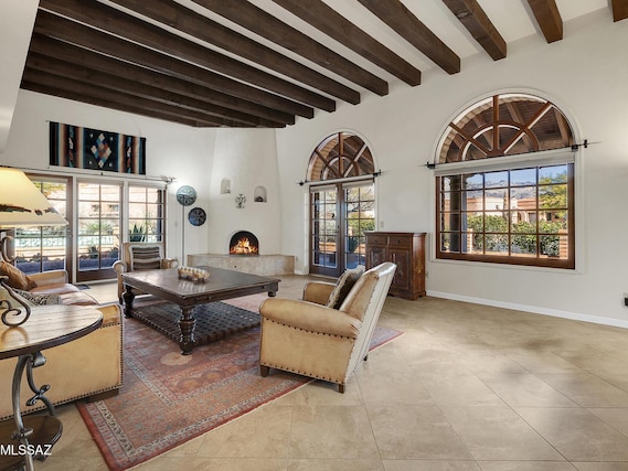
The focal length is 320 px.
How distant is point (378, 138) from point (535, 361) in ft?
13.7

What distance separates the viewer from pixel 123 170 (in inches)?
259

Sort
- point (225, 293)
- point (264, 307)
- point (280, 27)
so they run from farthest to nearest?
point (280, 27)
point (225, 293)
point (264, 307)

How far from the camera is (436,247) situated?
5.19m

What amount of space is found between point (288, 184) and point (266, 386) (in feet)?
18.2

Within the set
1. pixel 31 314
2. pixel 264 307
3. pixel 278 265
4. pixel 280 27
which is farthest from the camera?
pixel 278 265

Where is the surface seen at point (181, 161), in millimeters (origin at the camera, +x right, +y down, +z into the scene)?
(-3039, -1693, 7331)

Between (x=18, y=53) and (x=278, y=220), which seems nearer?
(x=18, y=53)

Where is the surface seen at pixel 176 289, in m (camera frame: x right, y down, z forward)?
(-1.34, 0.52, 3.09)

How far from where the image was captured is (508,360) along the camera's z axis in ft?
9.23

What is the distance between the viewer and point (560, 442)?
68.9 inches

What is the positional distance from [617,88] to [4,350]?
18.6 feet

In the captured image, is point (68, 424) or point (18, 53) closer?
point (68, 424)

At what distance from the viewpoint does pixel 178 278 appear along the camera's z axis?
3.73m

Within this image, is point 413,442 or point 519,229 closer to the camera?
point 413,442

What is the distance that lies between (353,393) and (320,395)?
0.76 ft

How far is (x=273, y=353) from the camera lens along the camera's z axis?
2419 mm

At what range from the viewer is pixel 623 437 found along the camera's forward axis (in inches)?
70.8

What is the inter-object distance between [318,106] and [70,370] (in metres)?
5.57

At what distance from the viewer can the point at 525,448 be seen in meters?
1.71

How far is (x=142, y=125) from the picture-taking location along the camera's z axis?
6.81 metres

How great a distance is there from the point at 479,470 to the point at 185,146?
25.1 ft

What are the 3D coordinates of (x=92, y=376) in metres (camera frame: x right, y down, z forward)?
(-1.43, 0.91, 2.05)
